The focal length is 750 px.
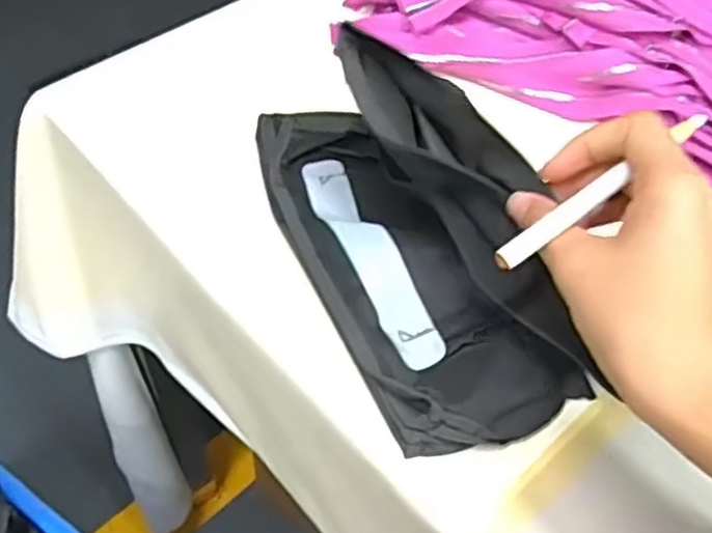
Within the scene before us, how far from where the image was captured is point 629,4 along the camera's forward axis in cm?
52.1

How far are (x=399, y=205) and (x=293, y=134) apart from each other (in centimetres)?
9.0

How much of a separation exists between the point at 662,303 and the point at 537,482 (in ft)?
0.442

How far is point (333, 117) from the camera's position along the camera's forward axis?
1.612 ft

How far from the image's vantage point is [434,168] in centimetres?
39.2

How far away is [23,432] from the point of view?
117.3 centimetres

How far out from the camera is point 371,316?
1.292ft

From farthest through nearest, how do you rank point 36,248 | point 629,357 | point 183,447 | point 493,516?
point 183,447 > point 36,248 > point 493,516 > point 629,357

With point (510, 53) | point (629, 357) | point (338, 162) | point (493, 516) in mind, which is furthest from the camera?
point (510, 53)

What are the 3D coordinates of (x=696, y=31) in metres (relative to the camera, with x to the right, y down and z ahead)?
(0.236, -0.162, 0.516)

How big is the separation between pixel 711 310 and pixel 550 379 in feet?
0.417

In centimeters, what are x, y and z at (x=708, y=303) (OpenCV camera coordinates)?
(12.3, 1.3, 26.1)

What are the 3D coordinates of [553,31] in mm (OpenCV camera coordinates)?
(140, -166, 527)

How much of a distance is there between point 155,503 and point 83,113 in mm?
599

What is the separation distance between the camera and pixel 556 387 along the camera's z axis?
0.376m

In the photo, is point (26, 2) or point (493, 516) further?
point (26, 2)

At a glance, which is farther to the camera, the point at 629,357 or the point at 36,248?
the point at 36,248

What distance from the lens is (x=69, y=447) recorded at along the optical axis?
1.109 metres

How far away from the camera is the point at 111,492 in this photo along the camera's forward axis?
3.679 ft

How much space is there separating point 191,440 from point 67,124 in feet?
2.292

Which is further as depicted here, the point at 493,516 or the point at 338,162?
the point at 338,162

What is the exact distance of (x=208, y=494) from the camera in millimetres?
1125

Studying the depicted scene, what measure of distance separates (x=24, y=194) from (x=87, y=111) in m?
0.117
